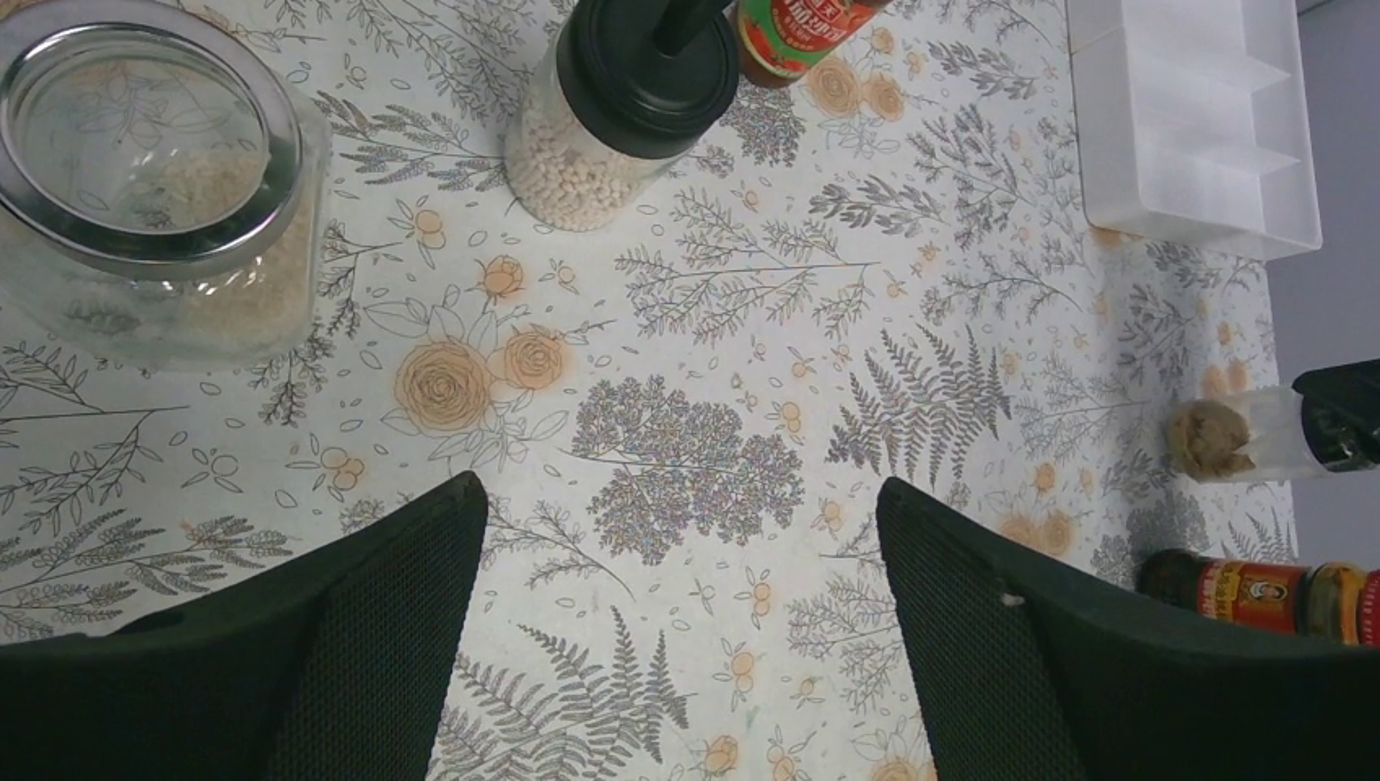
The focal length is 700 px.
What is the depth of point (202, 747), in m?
0.062
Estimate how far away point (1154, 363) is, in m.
0.544
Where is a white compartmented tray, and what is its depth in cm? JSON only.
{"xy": [1195, 150], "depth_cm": 60.1}
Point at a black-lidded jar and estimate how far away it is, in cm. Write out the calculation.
Pixel: (635, 85)
Endpoints: (542, 62), (686, 151)
Size in the image = √((686 - 542)² + (151 - 62)²) = 169 px
Actual size ≈ 6.0 cm
Distance = focal length · actual size / size in the image = 700 · 6.0 / 169 = 24.9 cm
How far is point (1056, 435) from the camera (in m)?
0.481
